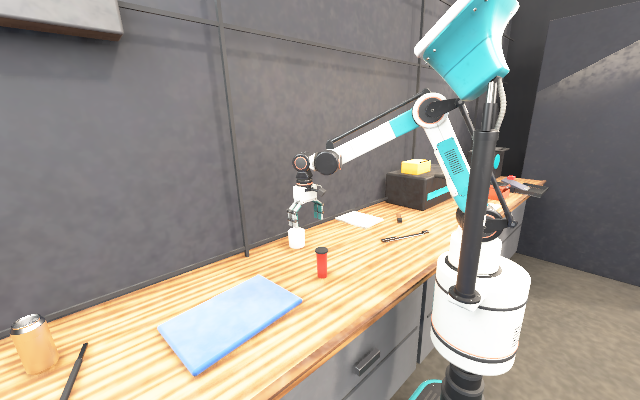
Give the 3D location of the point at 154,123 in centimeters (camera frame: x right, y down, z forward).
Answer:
(-65.3, -30.2, 107.9)

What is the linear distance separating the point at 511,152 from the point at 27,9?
182.80 inches

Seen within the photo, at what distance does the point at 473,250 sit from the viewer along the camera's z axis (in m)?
0.777

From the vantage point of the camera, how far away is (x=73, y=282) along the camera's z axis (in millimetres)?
1003

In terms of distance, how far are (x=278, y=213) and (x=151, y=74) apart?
0.865 metres

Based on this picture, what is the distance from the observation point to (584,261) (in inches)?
108.80

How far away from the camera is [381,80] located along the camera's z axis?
1.958 meters

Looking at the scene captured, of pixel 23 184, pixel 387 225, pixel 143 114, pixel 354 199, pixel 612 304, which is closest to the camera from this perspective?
pixel 23 184

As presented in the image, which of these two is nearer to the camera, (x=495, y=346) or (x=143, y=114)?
(x=495, y=346)

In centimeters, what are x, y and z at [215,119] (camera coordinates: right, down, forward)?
(-47.1, -36.3, 123.3)

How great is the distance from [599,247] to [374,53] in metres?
2.877

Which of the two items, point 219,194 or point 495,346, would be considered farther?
point 219,194

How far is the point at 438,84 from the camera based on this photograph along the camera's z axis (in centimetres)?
251.2

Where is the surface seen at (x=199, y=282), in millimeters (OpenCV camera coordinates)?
(-526, 360, 1194)

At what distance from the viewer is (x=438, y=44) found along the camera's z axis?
636mm

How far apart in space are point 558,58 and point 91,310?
3.911m

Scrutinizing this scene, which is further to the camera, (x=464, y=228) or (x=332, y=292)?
(x=332, y=292)

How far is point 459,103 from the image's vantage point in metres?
0.800

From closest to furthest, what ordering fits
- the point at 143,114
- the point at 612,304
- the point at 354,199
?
the point at 143,114, the point at 354,199, the point at 612,304

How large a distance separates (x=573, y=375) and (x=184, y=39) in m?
2.794

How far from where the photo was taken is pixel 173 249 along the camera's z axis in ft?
3.994

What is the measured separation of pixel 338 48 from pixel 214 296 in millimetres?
1428

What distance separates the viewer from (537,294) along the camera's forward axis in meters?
2.459
